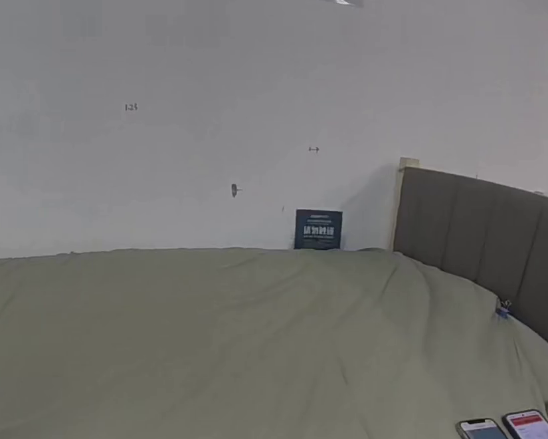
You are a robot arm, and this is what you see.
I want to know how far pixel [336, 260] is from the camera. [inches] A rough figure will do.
~43 inches
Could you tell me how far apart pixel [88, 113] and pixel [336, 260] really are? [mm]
~907 millimeters
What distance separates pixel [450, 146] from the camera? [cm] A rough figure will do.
~144 centimeters
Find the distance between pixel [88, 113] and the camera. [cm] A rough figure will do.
~113 centimeters
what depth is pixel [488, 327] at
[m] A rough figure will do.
~0.68 meters
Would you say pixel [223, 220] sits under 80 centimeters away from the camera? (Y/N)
N
